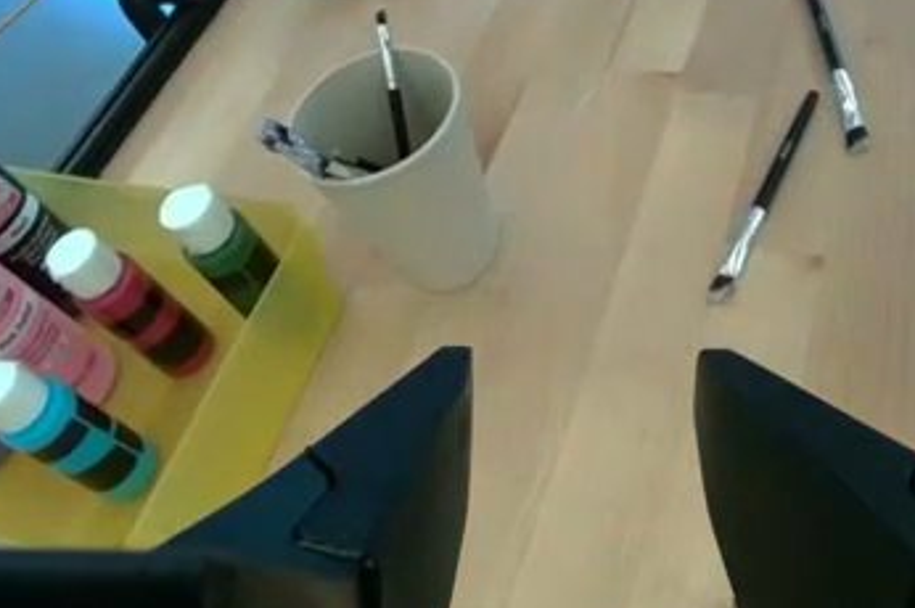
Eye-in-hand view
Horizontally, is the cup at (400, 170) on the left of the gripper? Yes
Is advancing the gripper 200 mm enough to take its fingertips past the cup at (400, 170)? No
